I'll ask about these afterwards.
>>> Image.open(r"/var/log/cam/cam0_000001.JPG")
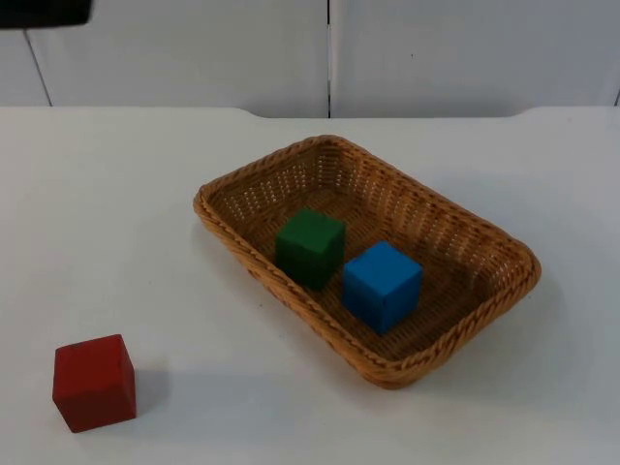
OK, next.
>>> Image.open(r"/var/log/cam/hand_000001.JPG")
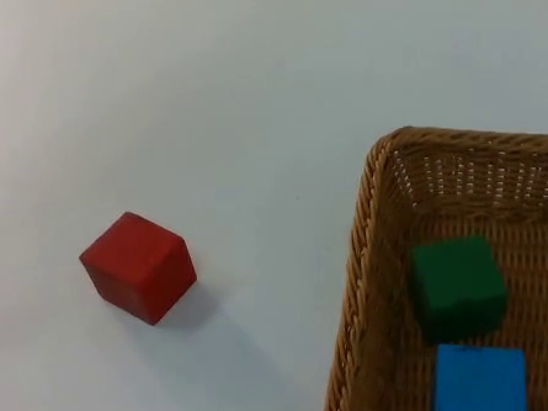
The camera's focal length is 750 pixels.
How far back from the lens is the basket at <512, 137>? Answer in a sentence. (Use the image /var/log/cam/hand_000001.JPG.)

I'd estimate 53.2cm.

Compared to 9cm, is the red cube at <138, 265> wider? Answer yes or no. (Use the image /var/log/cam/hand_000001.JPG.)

no

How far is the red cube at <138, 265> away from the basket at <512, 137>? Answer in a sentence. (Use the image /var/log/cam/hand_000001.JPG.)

I'd say 27.2cm.

